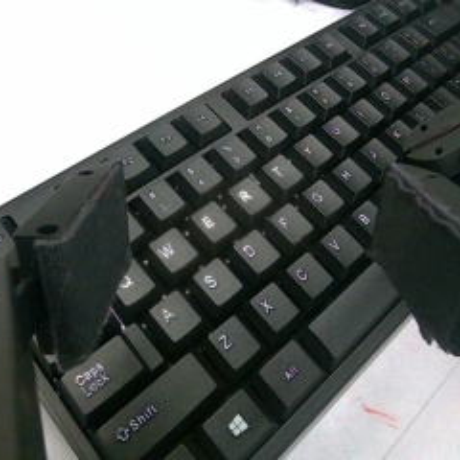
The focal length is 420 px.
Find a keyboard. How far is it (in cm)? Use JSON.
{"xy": [259, 309], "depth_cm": 14.3}
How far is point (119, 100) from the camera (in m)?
0.205
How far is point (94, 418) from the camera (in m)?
0.124
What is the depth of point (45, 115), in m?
0.195
